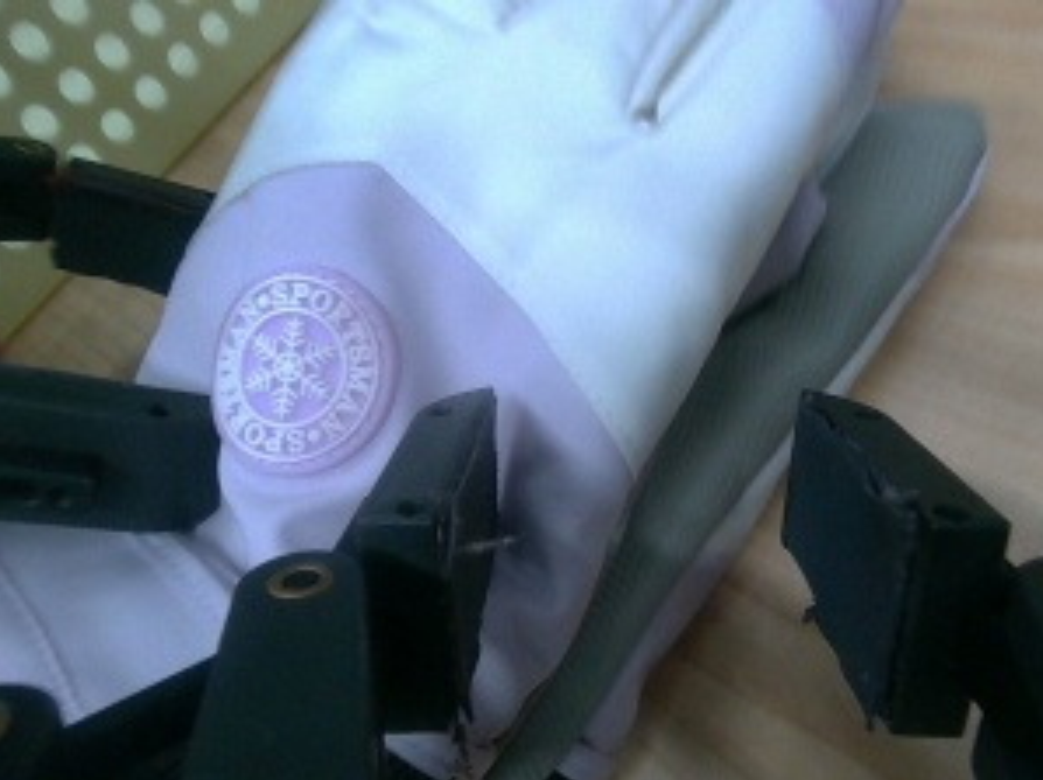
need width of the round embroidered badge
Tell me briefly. Best guess: 0.02 m.
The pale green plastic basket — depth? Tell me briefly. 0.22 m, roughly.
